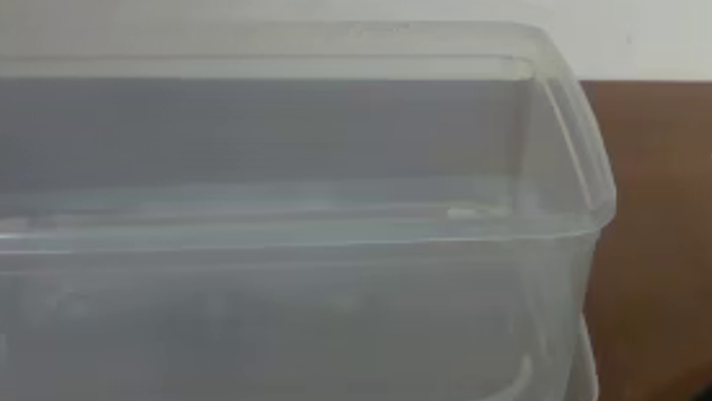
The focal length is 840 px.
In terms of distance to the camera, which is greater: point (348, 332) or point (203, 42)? point (203, 42)
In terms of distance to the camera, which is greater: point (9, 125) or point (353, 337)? point (9, 125)
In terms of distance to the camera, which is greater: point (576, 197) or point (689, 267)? point (689, 267)
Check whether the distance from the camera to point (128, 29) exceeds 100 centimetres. nope
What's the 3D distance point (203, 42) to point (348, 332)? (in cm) 38.3
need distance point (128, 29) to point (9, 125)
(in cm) 18.7
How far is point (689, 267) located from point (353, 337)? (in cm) 19.9
